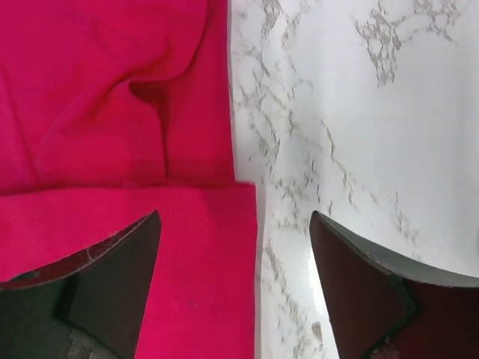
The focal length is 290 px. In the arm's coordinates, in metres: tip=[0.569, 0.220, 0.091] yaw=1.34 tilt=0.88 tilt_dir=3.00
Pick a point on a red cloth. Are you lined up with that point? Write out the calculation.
Red cloth: at (115, 99)
Where the gripper would land if lowered vertically: (245, 210)
Error right in the picture ≈ -0.094 m
Error up in the picture ≈ 0.083 m
Picture right, in the arm's axes = (cos(yaw), sin(yaw)) = (cos(1.34), sin(1.34)) = (0.229, 0.973)
Picture up, in the arm's axes = (-sin(yaw), cos(yaw)) = (-0.973, 0.229)
Move = error right × picture right + error up × picture up = -0.094 × (0.229, 0.973) + 0.083 × (-0.973, 0.229) = (-0.102, -0.072) m
New position = tip + move = (0.569, 0.220) + (-0.102, -0.072) = (0.467, 0.148) m
Distance to move = √((-0.102)² + (-0.072)²) = 0.125 m
Lined up (within 0.02 m)? 0.125 ≥ 0.02, so no
